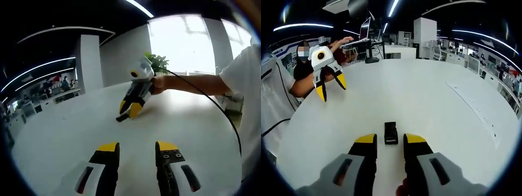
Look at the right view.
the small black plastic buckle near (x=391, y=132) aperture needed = 20 mm
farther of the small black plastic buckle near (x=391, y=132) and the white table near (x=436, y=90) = the white table
